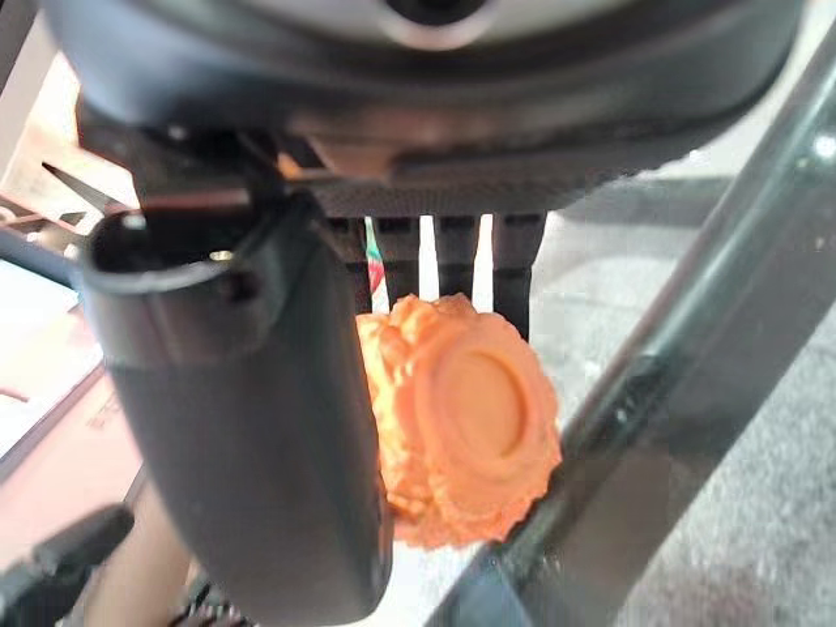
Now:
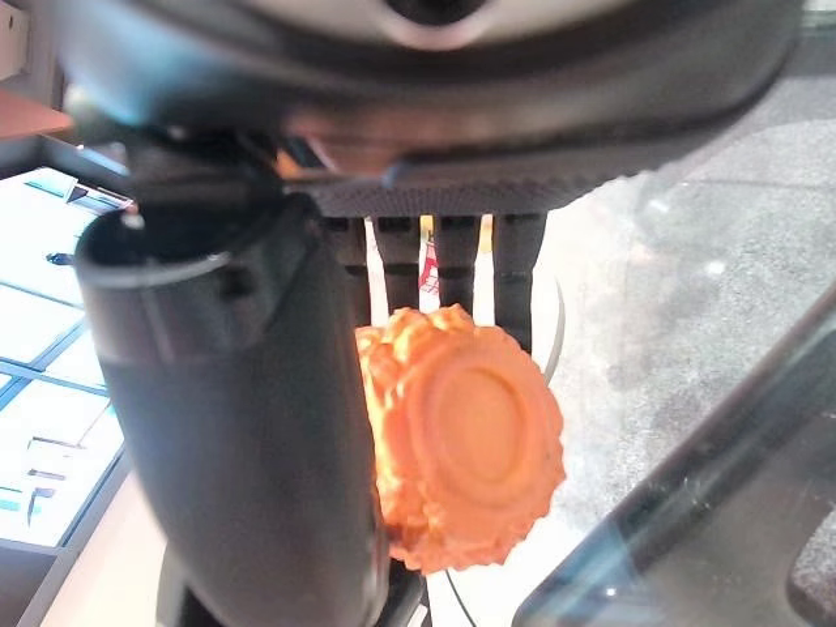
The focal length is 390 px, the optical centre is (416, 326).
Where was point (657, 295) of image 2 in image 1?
hidden
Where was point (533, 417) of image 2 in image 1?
moved
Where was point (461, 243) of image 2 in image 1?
on the gripper
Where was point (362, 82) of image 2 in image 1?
on the gripper
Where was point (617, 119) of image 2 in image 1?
on the gripper
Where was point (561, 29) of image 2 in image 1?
on the gripper
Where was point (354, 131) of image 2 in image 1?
on the gripper
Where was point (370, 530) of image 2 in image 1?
on the gripper
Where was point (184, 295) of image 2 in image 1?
on the gripper
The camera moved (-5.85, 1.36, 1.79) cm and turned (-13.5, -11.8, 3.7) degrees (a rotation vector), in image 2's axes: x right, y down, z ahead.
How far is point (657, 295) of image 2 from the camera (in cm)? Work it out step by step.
Same point in image 1: hidden, so can't triangulate
Depth: about 57.8 cm
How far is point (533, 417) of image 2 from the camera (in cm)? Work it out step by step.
Same point in image 1: it moved, so can't triangulate
Depth: about 11.0 cm
